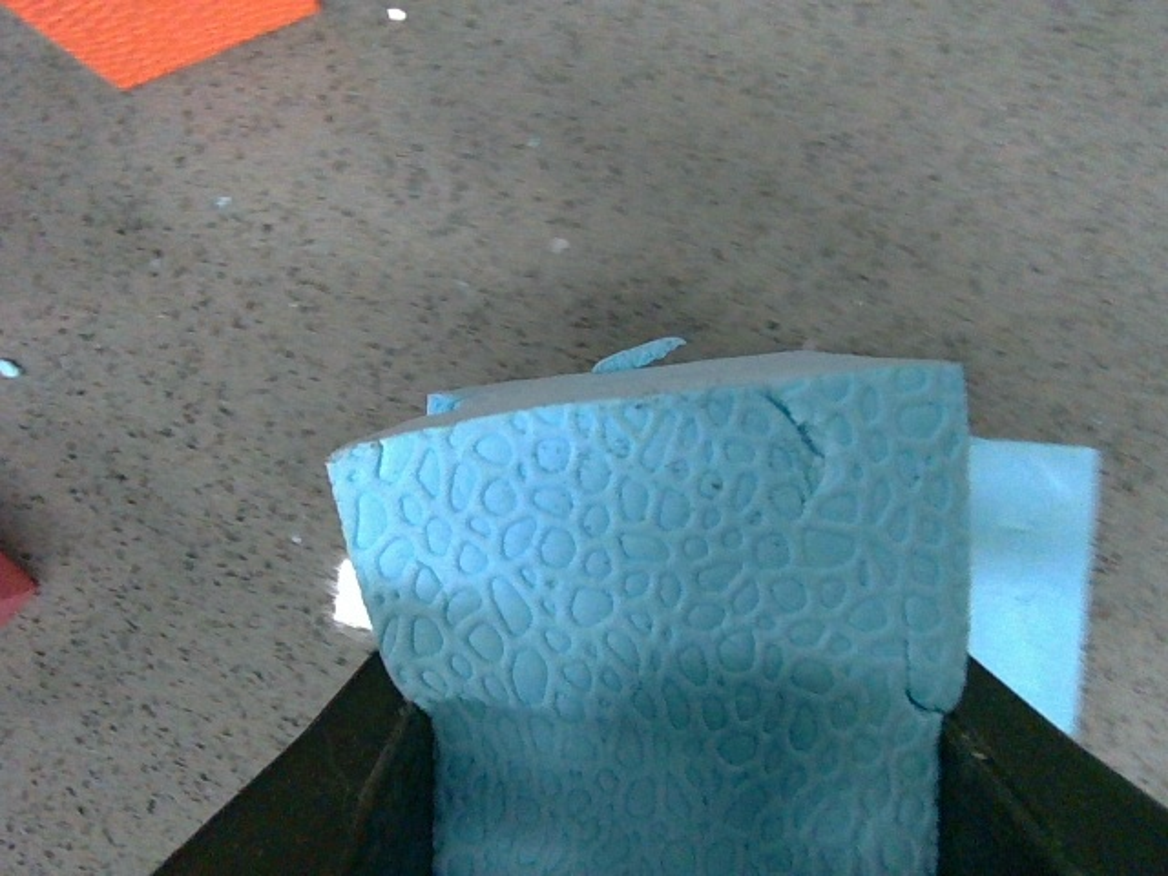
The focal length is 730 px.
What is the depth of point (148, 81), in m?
0.194
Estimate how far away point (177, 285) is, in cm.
19.4
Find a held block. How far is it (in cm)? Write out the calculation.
Location: (676, 623)
Opposite edges: (369, 615), (968, 615)
Apparent size = 968 - 369 = 599 px
True size: about 5.8 cm
Depth = focal length * true size / apparent size = 730 * 5.8 / 599 = 7.1 cm
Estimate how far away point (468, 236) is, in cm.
19.8
